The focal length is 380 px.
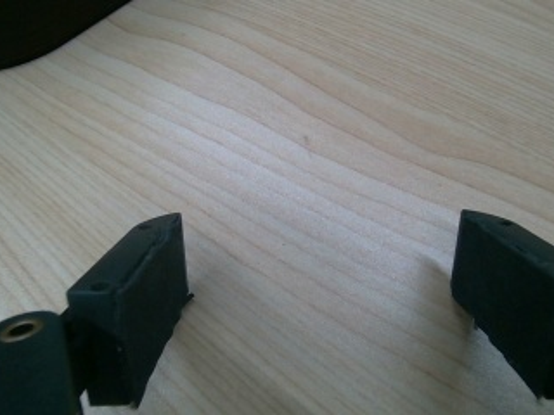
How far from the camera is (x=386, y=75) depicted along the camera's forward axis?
0.475 ft

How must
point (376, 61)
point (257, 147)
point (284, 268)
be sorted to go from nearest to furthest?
point (284, 268) → point (257, 147) → point (376, 61)

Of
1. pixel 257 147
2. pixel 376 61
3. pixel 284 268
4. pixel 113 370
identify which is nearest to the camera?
pixel 113 370

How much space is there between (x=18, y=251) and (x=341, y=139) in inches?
4.20

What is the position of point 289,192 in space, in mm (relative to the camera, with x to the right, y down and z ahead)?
(4, -5, 120)

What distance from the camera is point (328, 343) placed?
97mm

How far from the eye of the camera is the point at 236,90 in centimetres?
14.2

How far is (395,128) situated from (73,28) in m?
0.136

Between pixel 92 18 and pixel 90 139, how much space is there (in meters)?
0.065

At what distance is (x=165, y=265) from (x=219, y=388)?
0.124ft

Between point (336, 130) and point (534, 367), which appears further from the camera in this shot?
point (336, 130)

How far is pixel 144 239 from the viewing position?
0.248ft

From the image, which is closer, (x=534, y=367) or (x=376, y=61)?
(x=534, y=367)

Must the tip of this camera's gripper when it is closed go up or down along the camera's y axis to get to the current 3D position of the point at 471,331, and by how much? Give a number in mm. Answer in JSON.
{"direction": "down", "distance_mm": 26}

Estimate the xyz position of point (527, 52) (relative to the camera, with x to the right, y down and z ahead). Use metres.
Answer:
(0.103, -0.064, 0.150)

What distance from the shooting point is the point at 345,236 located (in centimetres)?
11.2

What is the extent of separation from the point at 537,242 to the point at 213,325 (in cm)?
7.7

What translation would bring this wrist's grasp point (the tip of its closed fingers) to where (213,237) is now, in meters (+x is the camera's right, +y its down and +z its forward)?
(-0.031, 0.003, 0.001)

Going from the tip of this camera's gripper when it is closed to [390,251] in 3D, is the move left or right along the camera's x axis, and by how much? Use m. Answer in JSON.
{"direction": "right", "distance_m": 0.021}

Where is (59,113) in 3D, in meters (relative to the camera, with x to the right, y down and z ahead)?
(-0.079, -0.034, 0.139)

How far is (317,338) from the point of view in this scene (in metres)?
0.098

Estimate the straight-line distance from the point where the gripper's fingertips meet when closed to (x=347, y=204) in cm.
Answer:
1.3

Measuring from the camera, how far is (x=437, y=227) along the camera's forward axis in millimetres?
112

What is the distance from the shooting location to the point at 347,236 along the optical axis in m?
0.112

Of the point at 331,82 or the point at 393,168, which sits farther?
the point at 331,82

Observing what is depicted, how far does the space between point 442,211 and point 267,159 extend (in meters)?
0.058

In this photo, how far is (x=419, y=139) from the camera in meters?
0.129
